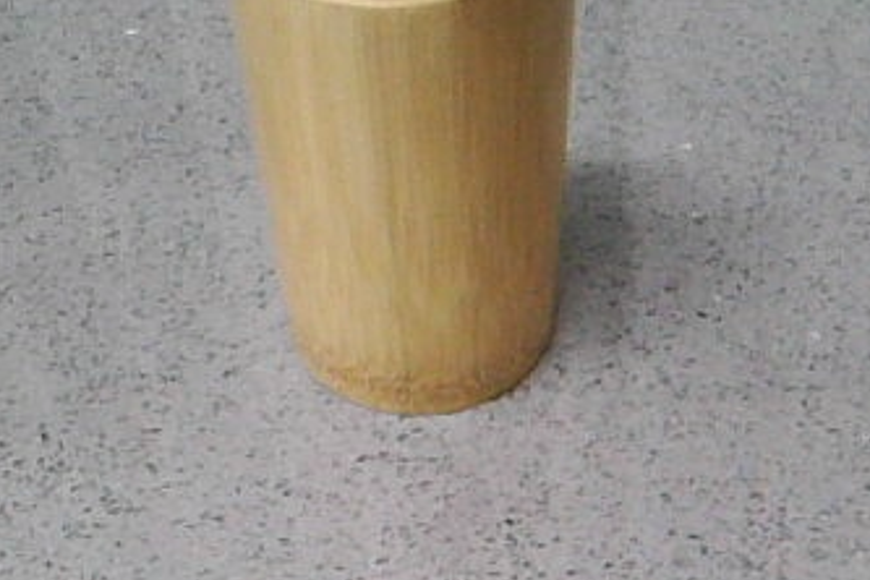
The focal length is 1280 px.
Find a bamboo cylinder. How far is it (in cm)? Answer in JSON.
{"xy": [369, 103], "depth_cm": 27.6}
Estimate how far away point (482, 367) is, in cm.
35.1
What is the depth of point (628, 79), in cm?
46.3
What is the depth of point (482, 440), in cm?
35.5
